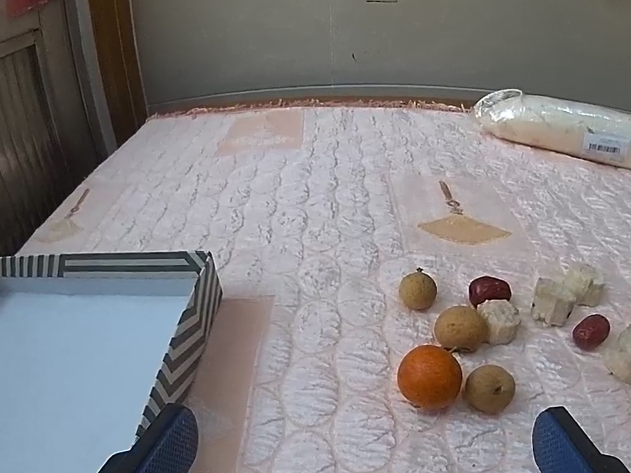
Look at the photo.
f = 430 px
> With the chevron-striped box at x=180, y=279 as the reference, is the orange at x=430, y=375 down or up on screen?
down
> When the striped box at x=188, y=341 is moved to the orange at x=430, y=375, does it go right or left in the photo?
right
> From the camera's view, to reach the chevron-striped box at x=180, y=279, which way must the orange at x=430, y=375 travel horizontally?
left
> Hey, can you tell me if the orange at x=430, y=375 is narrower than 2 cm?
no
